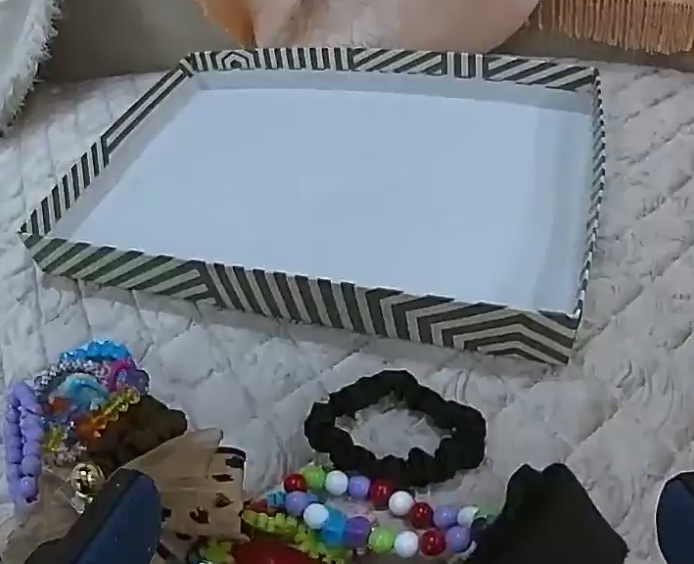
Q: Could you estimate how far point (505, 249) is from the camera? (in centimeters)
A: about 31.0 centimeters
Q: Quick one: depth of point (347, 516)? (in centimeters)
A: about 22.5 centimeters
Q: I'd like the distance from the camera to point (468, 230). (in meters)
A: about 0.325 meters
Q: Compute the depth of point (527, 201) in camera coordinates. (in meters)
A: about 0.334 meters
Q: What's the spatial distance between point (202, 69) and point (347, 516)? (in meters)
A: about 0.392 meters
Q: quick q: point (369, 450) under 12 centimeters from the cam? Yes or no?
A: no
